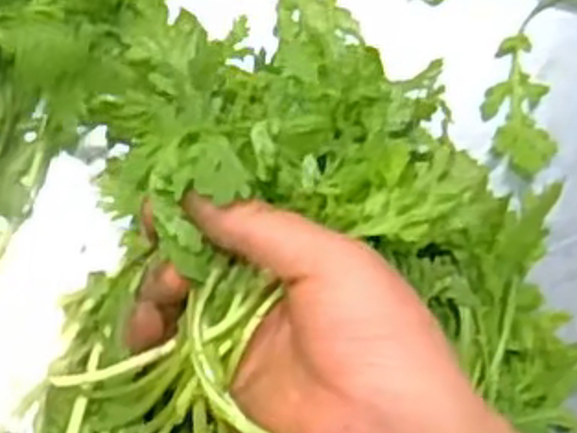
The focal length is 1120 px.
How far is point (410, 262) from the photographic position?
434 millimetres

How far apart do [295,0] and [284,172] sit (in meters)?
0.170

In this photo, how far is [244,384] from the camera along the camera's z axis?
37.5 centimetres

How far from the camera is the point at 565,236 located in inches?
19.75

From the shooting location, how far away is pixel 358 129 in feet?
1.293

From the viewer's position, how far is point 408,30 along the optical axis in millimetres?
508

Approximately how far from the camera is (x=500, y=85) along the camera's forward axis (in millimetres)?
511

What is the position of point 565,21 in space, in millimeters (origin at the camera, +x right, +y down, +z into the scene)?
(126, -89, 518)

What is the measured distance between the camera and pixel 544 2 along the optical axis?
519 mm

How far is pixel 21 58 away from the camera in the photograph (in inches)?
15.99

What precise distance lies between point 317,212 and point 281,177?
0.033 meters

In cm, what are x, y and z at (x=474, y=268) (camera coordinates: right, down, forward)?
(7.2, 2.0, 43.3)

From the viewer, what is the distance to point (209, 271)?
0.366 metres

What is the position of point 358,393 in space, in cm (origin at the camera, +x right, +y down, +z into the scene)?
(2.1, 5.3, 33.6)
